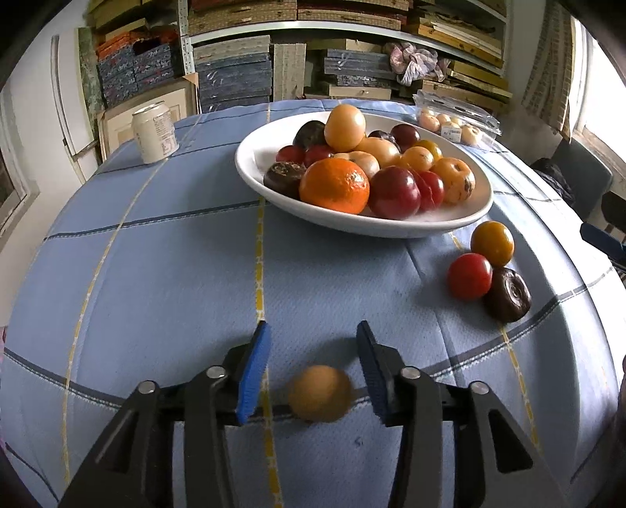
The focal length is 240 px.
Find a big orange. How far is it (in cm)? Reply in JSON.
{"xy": [333, 184], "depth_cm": 13.6}
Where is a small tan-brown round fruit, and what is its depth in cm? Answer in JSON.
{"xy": [320, 394], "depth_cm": 8.8}
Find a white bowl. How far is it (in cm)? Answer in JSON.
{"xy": [257, 150], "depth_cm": 22.0}
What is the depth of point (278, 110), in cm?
40.1
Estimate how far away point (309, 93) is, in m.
1.05
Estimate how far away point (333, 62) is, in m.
0.88
